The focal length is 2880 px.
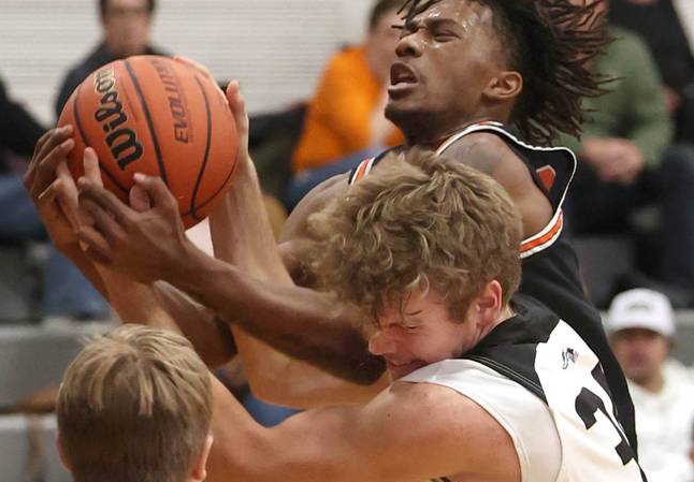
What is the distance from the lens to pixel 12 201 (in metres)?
12.5

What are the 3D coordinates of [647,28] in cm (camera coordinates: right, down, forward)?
(155, -110, 1491)

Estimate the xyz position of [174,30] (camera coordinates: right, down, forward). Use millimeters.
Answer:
(-885, -1081, 14781)

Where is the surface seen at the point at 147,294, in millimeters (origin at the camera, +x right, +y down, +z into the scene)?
(-366, 99, 5284)

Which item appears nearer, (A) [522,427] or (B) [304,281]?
(A) [522,427]

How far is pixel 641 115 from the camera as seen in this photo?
14.2 meters

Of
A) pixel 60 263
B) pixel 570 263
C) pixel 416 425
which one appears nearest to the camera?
pixel 416 425

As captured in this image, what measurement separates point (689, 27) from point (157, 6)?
11.8ft

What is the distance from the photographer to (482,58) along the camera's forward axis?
6.03 metres

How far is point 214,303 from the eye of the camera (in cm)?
538

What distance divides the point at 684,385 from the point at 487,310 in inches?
302

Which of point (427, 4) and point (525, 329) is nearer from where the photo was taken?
point (525, 329)

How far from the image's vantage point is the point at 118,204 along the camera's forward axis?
508 centimetres

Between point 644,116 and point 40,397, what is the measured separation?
376cm

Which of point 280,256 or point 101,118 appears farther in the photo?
point 280,256

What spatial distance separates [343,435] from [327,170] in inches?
309

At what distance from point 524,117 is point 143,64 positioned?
102 cm

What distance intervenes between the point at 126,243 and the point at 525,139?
1482 millimetres

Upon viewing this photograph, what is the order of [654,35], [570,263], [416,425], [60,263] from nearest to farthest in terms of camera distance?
1. [416,425]
2. [570,263]
3. [60,263]
4. [654,35]

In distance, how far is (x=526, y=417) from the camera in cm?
491

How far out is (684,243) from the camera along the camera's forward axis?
14157 mm

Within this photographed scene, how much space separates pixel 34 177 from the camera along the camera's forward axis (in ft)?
17.6

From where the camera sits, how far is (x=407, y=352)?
5092 mm
